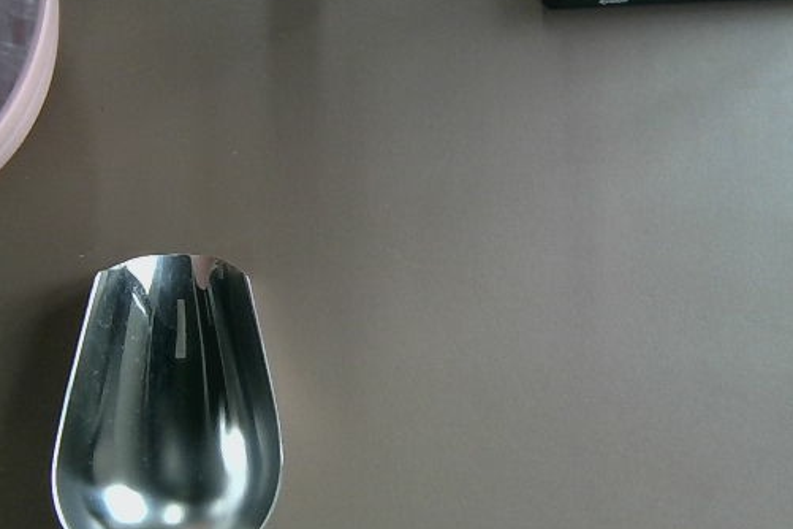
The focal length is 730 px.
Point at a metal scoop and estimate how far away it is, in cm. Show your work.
Location: (168, 453)
Edge pixels: (55, 450), (273, 497)
Size in pixels = √((273 − 55)² + (497 − 450)²) = 223 px
True size ≈ 9.7 cm
Depth = focal length × true size ÷ size in pixels = 730 × 9.7 ÷ 223 = 31.8 cm
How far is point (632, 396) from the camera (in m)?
0.380
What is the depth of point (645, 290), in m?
0.382
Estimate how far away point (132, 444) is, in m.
0.330
